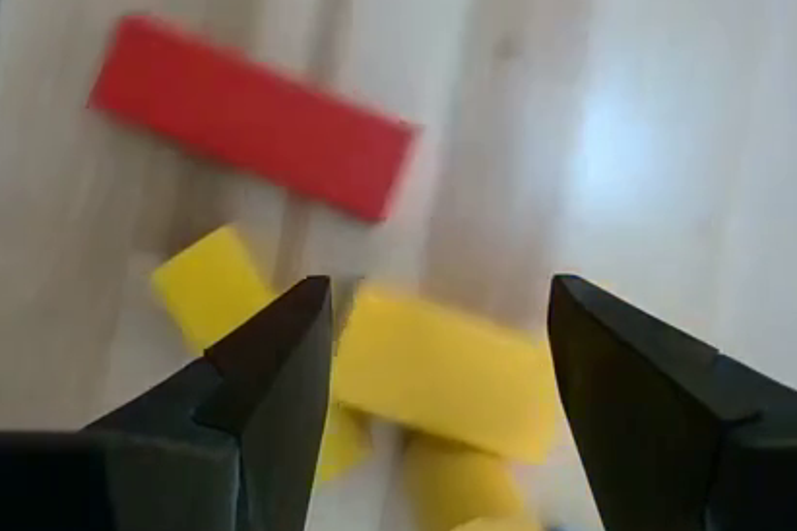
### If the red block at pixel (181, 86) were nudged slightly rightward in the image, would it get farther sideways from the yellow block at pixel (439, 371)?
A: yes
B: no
B

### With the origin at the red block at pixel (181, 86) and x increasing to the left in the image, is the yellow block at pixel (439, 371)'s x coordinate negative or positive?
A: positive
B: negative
B

